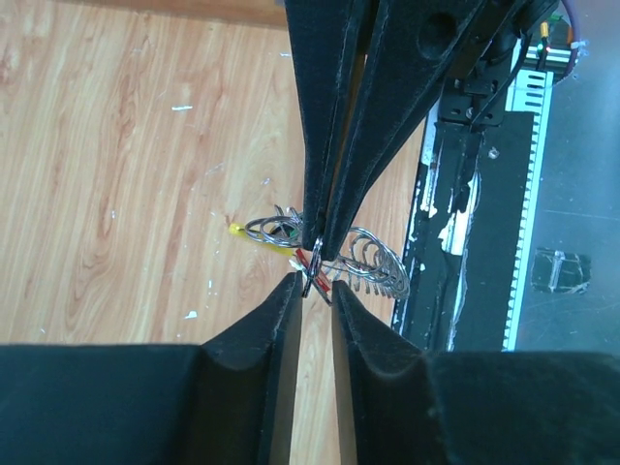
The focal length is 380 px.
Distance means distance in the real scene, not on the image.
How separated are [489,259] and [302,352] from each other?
0.230 m

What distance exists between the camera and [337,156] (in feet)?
0.361

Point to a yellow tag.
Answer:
(235,230)

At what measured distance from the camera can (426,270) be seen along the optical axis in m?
0.419

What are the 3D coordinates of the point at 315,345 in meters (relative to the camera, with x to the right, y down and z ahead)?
(-0.001, 0.122, 0.423)

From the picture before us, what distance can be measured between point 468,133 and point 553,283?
18.8 centimetres

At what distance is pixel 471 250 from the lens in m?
0.415

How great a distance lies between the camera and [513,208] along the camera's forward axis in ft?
1.356

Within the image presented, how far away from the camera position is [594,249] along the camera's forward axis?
0.401m

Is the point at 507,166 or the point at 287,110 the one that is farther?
the point at 287,110

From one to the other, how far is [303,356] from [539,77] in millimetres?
413

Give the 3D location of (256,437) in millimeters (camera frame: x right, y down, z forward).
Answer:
(-10, 33, 62)

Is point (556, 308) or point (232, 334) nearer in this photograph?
point (232, 334)

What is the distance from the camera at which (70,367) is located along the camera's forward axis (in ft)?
0.110

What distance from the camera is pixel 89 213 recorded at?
467 millimetres

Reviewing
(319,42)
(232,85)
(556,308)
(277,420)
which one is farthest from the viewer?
(232,85)

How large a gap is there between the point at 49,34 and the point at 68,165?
184 millimetres

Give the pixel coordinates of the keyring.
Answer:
[373, 263]

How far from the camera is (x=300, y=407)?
41.5 cm
